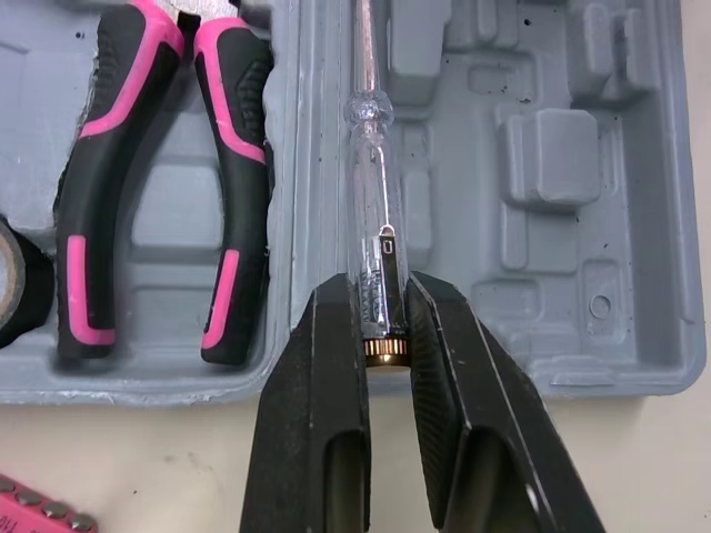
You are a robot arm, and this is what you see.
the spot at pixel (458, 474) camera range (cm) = 6
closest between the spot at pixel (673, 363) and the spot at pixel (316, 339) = spot at pixel (316, 339)
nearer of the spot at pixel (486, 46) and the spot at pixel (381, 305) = spot at pixel (381, 305)
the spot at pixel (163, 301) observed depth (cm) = 13
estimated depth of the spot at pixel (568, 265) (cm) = 14
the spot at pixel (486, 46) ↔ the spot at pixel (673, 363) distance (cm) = 11
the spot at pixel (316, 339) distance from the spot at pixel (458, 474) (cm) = 3
